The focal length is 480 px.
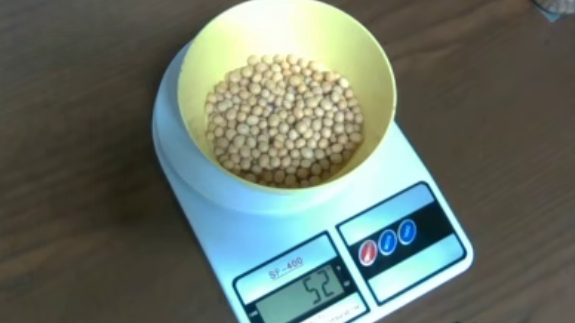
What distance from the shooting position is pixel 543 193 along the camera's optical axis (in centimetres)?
34.9

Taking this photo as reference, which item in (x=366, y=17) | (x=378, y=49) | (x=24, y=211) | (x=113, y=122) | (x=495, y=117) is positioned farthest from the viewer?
(x=366, y=17)

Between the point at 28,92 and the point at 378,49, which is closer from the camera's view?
the point at 378,49

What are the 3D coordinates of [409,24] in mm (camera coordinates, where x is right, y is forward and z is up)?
(93, 393, 106)

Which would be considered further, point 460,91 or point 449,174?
point 460,91

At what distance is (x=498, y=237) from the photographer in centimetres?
33.4

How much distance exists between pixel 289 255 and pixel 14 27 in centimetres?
27.8

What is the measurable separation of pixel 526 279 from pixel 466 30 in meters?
0.19

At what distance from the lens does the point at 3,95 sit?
1.114 feet

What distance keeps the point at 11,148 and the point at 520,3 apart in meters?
0.41

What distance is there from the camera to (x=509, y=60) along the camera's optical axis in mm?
388

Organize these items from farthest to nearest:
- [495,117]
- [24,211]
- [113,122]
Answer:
1. [495,117]
2. [113,122]
3. [24,211]

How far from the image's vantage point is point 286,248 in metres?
0.29

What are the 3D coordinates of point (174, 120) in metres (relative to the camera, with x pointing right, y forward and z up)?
(-0.069, 0.288, 0.024)

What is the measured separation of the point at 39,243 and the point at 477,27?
1.187ft

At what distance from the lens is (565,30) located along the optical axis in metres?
0.40

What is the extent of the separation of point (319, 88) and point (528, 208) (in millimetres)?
168

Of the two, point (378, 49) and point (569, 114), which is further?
point (569, 114)

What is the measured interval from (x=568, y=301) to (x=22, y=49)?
0.42 metres

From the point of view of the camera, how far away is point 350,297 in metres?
0.29

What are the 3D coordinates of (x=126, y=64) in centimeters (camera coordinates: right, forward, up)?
(-12.2, 35.8, 7.3)

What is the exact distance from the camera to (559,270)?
1.082 ft

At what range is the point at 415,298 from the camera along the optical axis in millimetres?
299
